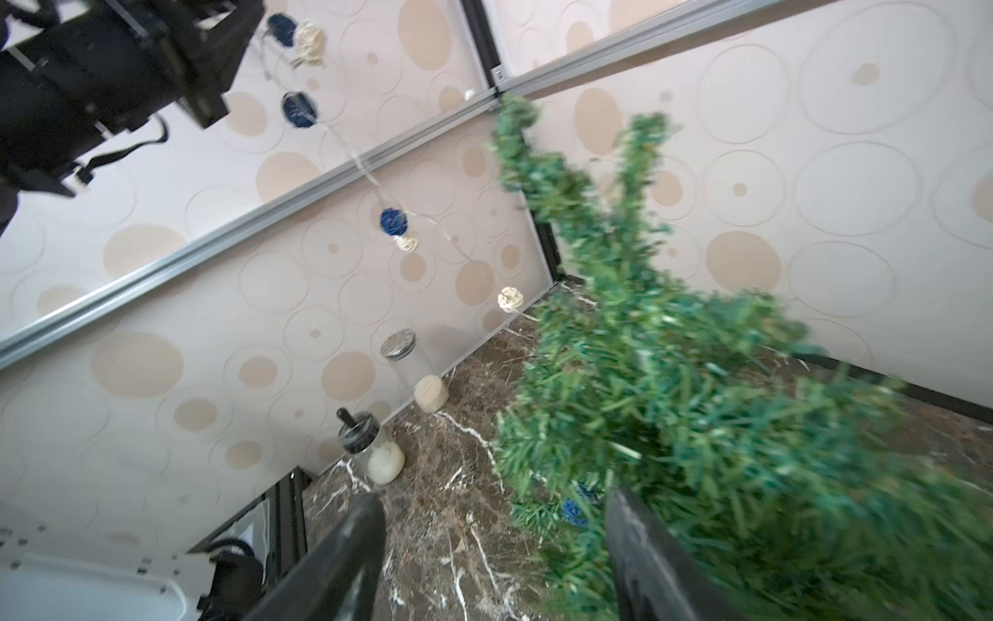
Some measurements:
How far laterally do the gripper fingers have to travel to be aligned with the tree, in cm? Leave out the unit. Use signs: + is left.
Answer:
-7.3
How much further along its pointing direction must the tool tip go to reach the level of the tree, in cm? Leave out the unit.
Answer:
4.0
